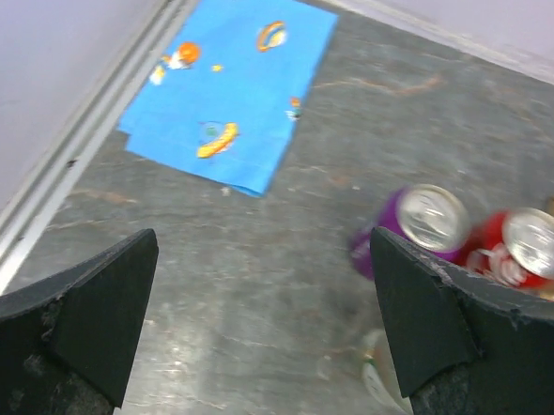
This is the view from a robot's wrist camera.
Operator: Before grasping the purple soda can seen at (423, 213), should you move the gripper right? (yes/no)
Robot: Yes
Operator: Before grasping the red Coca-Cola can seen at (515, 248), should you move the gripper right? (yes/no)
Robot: Yes
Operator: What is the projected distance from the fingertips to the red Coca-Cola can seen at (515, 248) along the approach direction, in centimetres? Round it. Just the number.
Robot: 6
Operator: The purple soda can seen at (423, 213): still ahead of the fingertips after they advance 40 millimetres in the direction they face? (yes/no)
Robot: Yes
